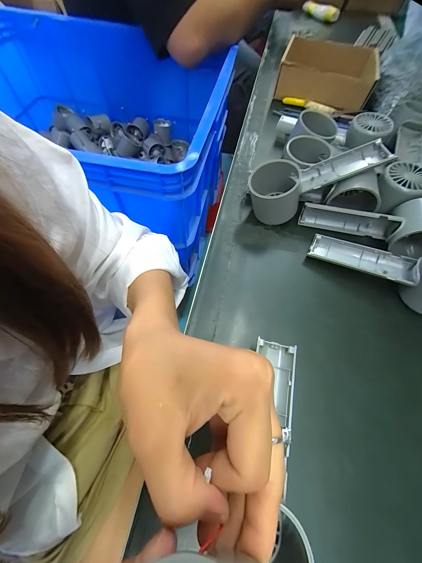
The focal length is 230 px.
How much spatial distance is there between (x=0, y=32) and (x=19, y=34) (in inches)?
2.03

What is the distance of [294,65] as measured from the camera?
15.16 inches

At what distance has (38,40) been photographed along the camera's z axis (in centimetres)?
60.8

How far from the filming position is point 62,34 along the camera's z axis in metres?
0.59

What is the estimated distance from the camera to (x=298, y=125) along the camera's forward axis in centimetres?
30.7

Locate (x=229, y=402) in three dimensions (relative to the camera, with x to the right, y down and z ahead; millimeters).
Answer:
(7, 49, 93)

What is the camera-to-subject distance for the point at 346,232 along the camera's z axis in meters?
0.29

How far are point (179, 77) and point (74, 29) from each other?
31.2cm

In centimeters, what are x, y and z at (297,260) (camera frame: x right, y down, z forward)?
(10.4, -2.5, 27.8)

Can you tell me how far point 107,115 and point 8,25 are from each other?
29.5cm

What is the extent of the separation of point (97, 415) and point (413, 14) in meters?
0.76

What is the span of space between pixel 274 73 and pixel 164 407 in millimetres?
618

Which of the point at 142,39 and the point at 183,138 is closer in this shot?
the point at 142,39

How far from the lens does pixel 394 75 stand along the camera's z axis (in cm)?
38.1

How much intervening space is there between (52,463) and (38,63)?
95.3 centimetres

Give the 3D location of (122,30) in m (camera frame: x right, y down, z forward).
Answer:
(-0.197, -0.560, 0.512)

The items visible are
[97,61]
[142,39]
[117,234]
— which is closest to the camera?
[117,234]

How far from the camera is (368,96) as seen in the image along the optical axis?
0.39 metres

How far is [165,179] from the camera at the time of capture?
31.1 cm

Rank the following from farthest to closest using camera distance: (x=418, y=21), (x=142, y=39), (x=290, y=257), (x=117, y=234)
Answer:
1. (x=142, y=39)
2. (x=418, y=21)
3. (x=290, y=257)
4. (x=117, y=234)

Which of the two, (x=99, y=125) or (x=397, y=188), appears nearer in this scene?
(x=397, y=188)

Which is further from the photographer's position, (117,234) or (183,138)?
(183,138)

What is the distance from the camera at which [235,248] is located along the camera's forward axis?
28.4 centimetres
